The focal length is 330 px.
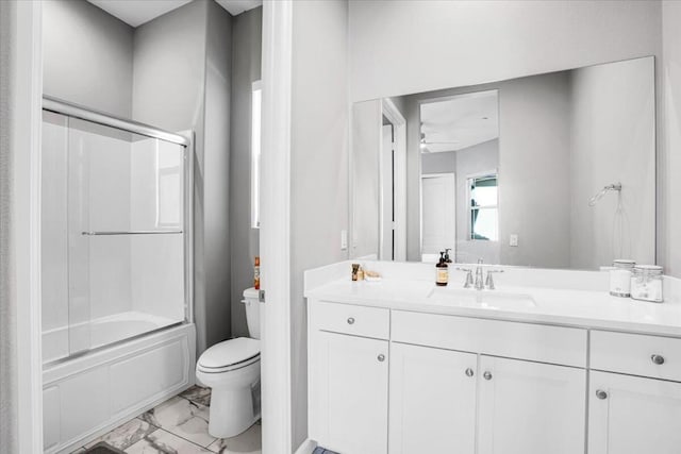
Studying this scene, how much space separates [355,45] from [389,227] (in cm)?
119

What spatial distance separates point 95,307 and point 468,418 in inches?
99.5

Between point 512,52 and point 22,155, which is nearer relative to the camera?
point 22,155

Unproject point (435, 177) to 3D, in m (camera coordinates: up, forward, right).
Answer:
(0.30, 1.98, 0.57)

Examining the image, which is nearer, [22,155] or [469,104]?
[22,155]

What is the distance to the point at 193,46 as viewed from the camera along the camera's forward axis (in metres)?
2.61

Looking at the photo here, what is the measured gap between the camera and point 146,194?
98.8 inches

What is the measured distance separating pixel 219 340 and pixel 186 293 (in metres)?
0.48

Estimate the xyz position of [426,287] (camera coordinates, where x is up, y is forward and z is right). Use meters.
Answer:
(-0.33, 1.77, 0.46)

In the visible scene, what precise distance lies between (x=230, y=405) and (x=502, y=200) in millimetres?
1916

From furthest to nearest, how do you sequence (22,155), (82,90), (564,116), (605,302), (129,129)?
(82,90) → (129,129) → (564,116) → (605,302) → (22,155)

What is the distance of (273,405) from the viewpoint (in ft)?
4.98

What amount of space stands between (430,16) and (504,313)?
1692mm

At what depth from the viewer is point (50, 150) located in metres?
2.03

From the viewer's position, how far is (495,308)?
4.28ft

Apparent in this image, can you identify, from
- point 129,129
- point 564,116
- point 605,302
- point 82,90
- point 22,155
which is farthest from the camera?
point 82,90

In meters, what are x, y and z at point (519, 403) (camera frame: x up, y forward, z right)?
(-0.67, 1.25, 0.68)

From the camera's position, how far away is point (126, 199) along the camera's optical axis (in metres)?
2.46

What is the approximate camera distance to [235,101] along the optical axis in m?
2.78

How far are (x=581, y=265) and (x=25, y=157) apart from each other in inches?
82.3

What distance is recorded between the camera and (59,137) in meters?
2.04

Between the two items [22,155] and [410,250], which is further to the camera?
[410,250]

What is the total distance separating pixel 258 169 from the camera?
2.67m
